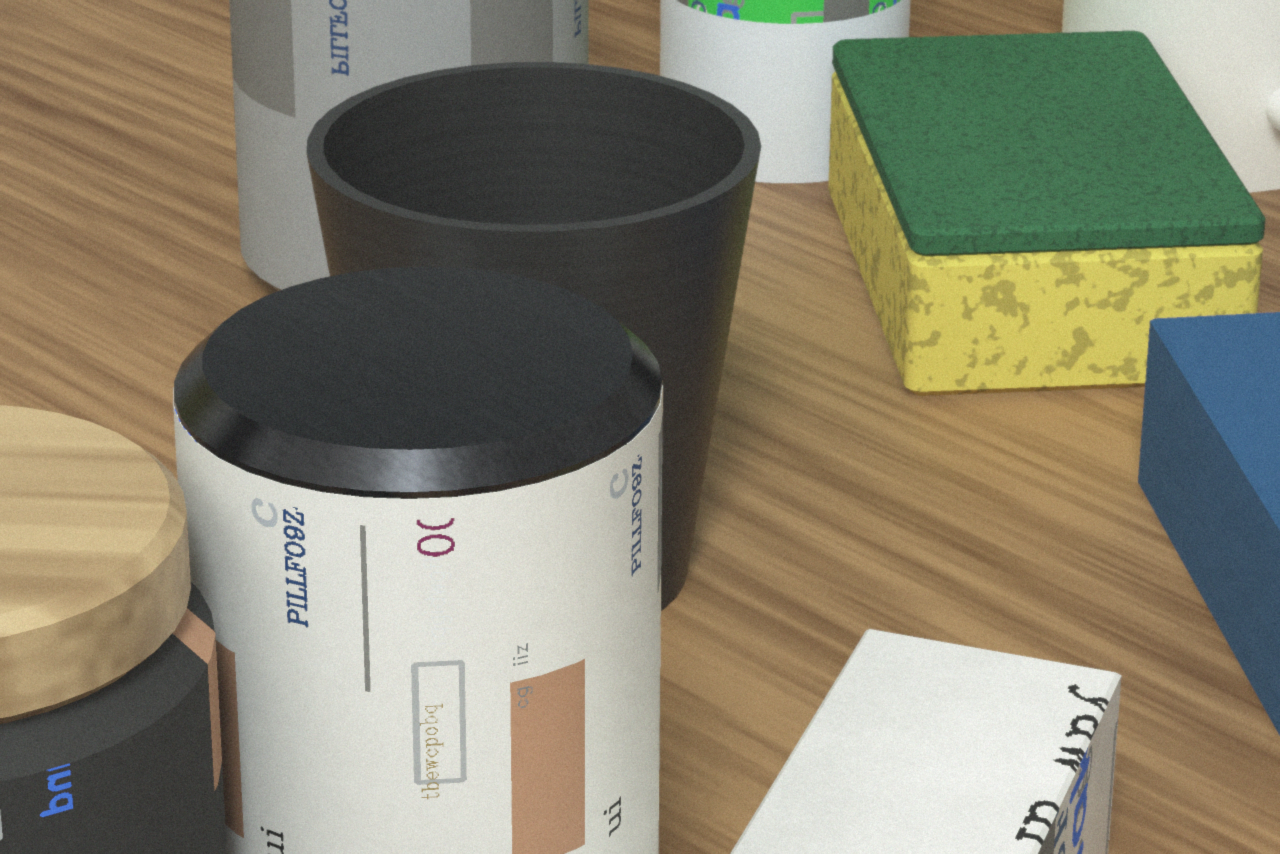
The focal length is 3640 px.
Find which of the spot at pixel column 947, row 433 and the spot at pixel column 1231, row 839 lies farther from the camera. The spot at pixel column 947, row 433.
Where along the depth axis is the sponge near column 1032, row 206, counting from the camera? About 75.4 cm.
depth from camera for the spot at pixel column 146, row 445 It's roughly 73.8 cm from the lens.
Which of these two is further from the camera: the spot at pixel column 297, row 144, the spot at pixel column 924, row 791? I think the spot at pixel column 297, row 144.
